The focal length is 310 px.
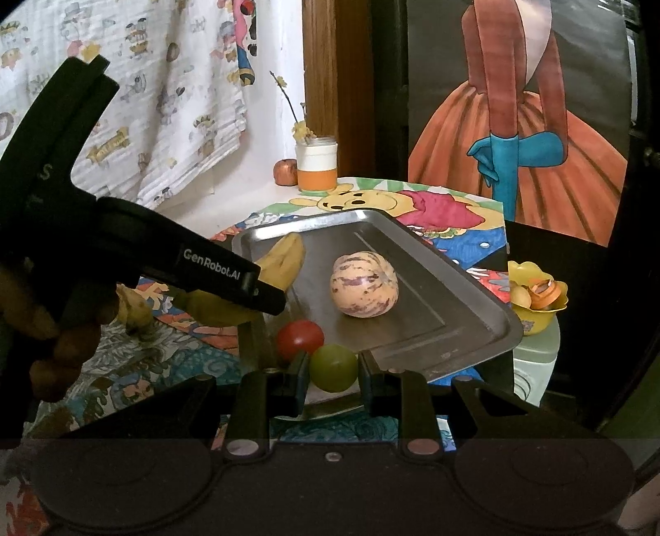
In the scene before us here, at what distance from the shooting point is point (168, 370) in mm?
192

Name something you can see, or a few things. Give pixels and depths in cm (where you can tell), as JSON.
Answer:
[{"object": "green round fruit", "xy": [333, 367], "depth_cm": 12.8}, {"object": "red tomato", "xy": [300, 338], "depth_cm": 19.4}, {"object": "yellow bowl", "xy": [536, 301], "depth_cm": 53.7}, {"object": "banana", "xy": [285, 260]}]

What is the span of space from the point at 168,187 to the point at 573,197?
877mm

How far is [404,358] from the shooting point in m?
0.202

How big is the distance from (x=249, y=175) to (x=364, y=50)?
0.437 m

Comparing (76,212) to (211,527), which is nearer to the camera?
(211,527)

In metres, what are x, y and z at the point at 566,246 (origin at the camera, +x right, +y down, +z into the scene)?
(0.616, -0.101, 0.639)

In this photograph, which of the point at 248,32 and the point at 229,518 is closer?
the point at 229,518

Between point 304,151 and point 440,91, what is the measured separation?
0.406 meters

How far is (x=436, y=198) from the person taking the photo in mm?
518

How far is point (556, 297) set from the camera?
51.6cm

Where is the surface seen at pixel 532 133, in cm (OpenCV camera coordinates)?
(47.7, -36.2, 56.2)

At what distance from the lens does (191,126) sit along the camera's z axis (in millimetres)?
415

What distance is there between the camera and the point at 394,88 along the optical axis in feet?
2.226

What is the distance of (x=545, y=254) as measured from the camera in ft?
2.239

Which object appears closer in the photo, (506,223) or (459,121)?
(459,121)

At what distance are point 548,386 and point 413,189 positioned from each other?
0.844 metres

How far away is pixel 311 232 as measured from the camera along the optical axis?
397mm
